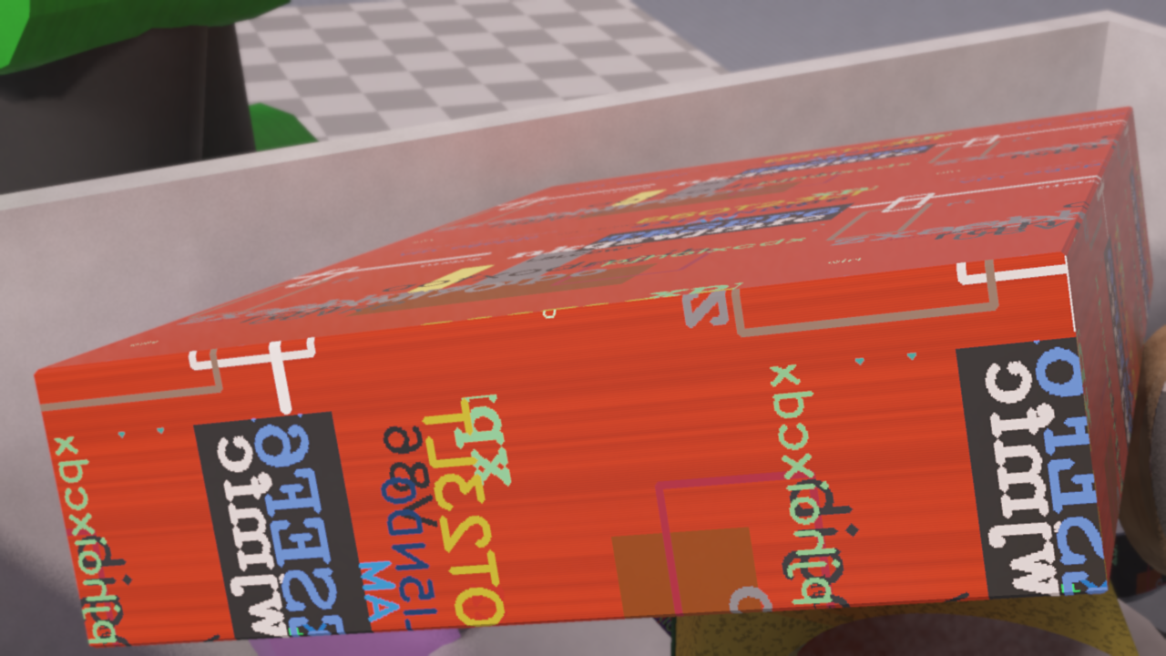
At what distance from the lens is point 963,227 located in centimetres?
34.6

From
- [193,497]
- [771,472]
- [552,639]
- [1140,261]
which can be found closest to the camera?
[771,472]

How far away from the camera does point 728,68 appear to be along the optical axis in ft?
13.632

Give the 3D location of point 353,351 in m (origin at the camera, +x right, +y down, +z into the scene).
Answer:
(-0.042, 0.004, 0.337)

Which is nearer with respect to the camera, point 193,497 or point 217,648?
point 193,497

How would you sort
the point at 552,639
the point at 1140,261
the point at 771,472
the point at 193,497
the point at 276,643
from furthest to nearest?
1. the point at 552,639
2. the point at 276,643
3. the point at 1140,261
4. the point at 193,497
5. the point at 771,472

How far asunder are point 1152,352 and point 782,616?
138 millimetres

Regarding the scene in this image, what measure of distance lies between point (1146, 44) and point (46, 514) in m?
0.472

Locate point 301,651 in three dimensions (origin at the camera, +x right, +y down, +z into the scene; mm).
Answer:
(-87, 100, 574)

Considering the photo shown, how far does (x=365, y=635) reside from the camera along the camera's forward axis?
1.917 ft

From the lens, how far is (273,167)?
589 mm

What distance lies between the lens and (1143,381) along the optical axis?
48.5cm

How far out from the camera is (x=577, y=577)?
13.05 inches

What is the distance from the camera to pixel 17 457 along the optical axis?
1.892 feet

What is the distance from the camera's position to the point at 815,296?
1.011 ft

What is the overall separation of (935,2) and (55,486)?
14.408 ft

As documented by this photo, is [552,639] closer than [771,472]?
No

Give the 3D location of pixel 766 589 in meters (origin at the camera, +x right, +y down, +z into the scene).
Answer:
(0.032, 0.045, 0.321)

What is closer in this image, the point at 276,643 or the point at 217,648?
the point at 276,643

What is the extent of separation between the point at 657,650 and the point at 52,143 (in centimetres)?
26.2

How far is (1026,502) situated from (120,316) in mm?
351

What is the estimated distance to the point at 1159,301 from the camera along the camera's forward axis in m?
0.785

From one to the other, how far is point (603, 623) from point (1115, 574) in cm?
18.8
